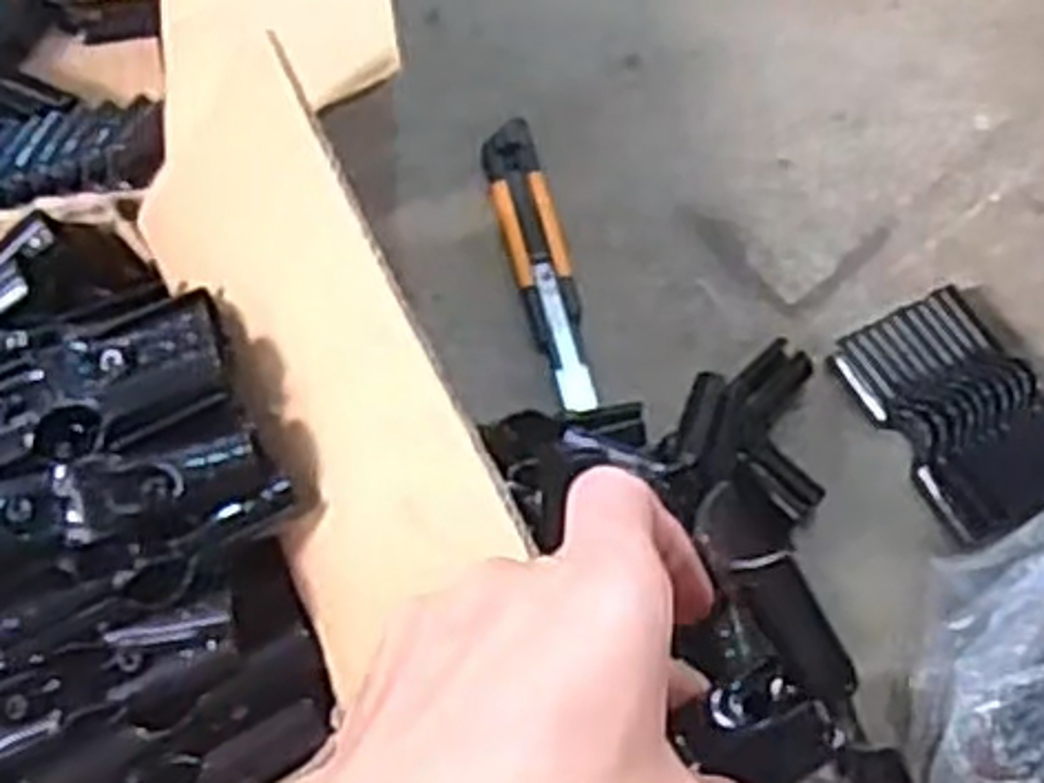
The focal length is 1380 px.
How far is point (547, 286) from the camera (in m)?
0.786
